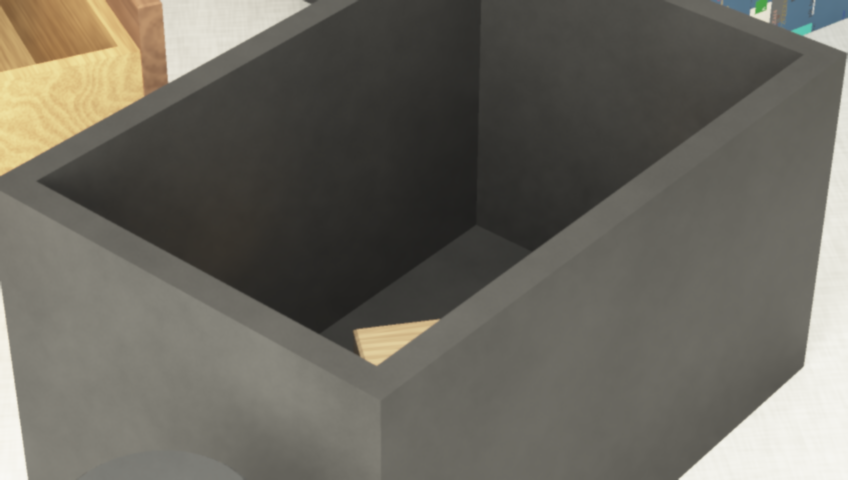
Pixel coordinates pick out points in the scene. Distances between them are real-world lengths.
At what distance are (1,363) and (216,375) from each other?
258 millimetres

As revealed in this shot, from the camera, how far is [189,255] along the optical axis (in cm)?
91.0

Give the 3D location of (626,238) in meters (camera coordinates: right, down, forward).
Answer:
(0.077, -0.001, 0.806)

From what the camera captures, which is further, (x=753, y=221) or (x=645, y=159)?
(x=645, y=159)

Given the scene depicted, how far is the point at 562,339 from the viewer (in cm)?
79.7

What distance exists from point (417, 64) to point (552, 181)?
0.095 metres

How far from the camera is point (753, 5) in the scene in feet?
3.963

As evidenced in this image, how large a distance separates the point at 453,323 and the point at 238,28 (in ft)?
1.781

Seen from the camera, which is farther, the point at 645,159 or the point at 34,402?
the point at 645,159

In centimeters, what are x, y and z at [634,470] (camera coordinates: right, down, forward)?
(8.8, 9.7, 89.4)

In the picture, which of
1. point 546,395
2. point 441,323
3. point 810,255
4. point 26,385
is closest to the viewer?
point 441,323

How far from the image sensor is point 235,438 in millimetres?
782

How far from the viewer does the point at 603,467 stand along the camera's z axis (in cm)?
86.9

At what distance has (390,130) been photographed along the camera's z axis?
99.3 cm

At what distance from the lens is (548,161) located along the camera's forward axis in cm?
103.0

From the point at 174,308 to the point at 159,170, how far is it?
118 mm

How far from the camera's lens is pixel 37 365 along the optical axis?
2.804 ft

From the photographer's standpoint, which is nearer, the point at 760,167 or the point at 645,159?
the point at 760,167

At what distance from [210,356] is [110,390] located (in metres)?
0.074

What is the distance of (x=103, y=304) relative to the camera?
2.626 ft

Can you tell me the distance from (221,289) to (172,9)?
21.18 inches

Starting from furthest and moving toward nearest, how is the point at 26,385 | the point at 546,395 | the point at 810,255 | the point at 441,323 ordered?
the point at 810,255
the point at 26,385
the point at 546,395
the point at 441,323

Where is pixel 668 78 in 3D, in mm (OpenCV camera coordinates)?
(109, -72, 954)
